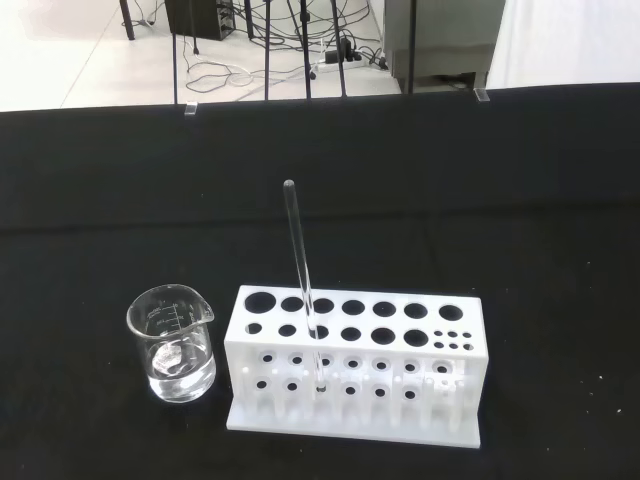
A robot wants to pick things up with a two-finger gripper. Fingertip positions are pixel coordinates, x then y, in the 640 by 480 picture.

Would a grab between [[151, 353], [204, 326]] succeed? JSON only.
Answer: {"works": false, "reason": "too_narrow"}

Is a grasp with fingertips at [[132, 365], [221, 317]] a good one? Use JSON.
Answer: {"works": true}

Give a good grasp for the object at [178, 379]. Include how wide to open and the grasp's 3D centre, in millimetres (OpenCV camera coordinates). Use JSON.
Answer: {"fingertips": [[124, 346], [221, 316]], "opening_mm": 90, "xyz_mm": [-137, 84, 566]}

